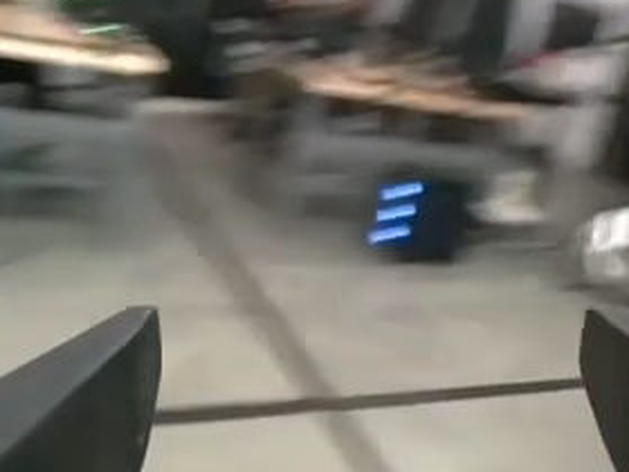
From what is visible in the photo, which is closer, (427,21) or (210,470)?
(210,470)

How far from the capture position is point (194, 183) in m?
4.12

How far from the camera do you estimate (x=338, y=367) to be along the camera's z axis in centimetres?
267.6

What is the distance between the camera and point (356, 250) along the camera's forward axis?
3.77 metres

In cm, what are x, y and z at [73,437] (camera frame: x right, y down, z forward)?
(-2.5, 2.1, 7.7)

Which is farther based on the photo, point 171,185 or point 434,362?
point 171,185

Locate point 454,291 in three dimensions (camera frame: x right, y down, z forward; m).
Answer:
(0.683, 0.266, 3.569)

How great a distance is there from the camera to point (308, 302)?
122.15 inches

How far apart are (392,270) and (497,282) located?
0.61 metres

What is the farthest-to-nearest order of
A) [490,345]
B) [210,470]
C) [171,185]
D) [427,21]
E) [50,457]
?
[171,185] → [427,21] → [490,345] → [210,470] → [50,457]

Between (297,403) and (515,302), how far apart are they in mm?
1622

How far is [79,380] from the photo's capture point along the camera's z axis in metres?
0.08

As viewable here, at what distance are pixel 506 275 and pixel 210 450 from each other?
7.570 ft

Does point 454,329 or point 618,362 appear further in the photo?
point 454,329

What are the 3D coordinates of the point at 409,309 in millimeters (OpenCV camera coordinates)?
(423, 324, 3264)

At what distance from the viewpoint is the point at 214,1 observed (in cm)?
357.4

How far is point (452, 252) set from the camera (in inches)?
146.53

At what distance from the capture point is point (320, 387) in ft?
8.28

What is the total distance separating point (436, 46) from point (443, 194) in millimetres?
731

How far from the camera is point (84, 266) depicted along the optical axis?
2945mm

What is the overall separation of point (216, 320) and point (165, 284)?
1.034ft

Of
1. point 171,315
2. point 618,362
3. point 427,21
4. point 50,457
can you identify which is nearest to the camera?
point 50,457

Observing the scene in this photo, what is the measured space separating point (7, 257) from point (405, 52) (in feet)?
6.84
